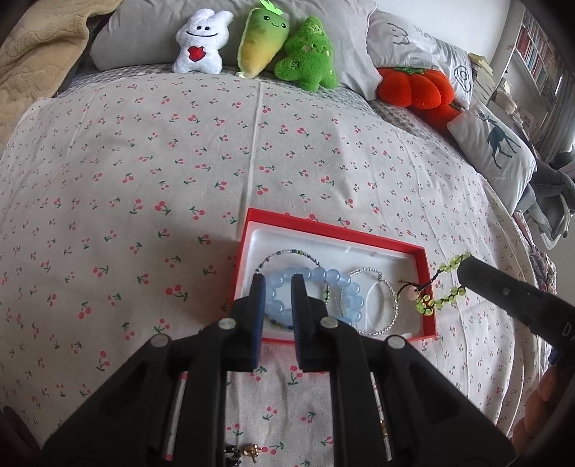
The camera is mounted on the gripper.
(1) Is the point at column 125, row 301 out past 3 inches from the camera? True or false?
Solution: true
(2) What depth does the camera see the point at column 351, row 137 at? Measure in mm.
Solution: 320 millimeters
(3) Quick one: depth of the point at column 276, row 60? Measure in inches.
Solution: 16.4 inches
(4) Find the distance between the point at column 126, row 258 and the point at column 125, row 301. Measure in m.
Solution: 0.040 meters
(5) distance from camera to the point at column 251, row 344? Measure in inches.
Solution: 2.8 inches
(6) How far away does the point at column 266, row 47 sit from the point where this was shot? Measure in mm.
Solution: 365 millimeters
